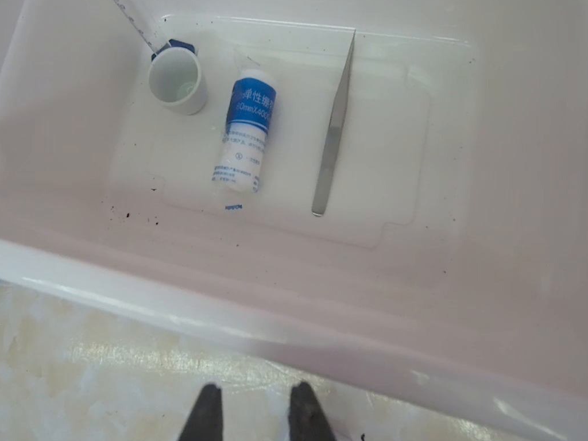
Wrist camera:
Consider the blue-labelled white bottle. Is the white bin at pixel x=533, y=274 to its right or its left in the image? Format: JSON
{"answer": "right"}
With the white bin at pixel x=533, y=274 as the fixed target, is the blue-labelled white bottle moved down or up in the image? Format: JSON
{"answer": "down"}
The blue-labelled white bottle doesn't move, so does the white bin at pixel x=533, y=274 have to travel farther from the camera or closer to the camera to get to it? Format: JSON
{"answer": "farther"}
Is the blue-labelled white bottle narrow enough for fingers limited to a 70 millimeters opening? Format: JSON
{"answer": true}
